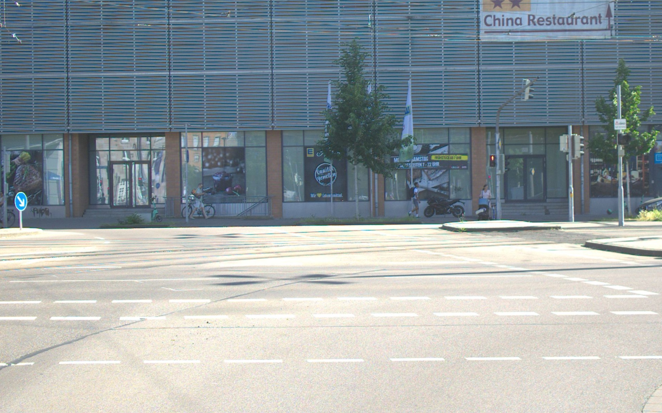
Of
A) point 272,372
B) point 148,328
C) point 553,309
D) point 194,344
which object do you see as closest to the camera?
point 272,372

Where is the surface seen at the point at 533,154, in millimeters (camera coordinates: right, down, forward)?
(10928, -2802, 64801)

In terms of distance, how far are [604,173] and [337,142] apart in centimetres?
1619

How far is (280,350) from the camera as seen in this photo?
426 inches

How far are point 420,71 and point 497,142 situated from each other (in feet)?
18.0

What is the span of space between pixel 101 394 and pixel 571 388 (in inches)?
139

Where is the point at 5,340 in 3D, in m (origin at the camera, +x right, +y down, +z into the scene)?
(-3.09, 1.27, 11.38)

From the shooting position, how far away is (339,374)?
31.9ft

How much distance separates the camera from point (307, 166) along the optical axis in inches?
2489

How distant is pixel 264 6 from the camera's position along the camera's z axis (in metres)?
62.6

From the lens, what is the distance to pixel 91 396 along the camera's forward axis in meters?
8.66

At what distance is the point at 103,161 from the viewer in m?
65.6

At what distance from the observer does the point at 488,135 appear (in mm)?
62783

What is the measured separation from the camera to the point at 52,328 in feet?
40.0

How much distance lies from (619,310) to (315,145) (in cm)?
4945

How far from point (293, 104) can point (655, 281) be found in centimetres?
4576

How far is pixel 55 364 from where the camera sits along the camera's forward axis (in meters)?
10.2

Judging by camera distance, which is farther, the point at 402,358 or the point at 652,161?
the point at 652,161

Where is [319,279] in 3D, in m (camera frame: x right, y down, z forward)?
(-0.17, 1.10, 18.01)

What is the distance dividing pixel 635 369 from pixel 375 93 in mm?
44846

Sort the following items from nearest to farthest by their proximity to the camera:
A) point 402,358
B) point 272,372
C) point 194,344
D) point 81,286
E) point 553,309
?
1. point 272,372
2. point 402,358
3. point 194,344
4. point 553,309
5. point 81,286

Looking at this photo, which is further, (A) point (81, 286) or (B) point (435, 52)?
(B) point (435, 52)
